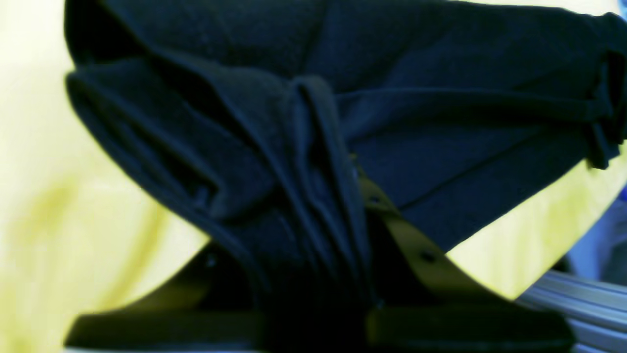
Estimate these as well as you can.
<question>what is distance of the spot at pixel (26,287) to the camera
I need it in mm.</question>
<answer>roughly 106 millimetres</answer>
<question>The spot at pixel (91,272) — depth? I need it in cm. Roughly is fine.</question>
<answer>roughly 11 centimetres</answer>
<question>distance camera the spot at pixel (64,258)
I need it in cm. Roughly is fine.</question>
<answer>roughly 11 centimetres</answer>
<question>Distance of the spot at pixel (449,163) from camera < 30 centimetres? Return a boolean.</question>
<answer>true</answer>
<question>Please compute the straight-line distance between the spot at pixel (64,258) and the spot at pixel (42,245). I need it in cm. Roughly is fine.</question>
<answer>roughly 1 centimetre</answer>
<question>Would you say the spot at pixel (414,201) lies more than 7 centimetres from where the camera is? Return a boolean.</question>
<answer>true</answer>
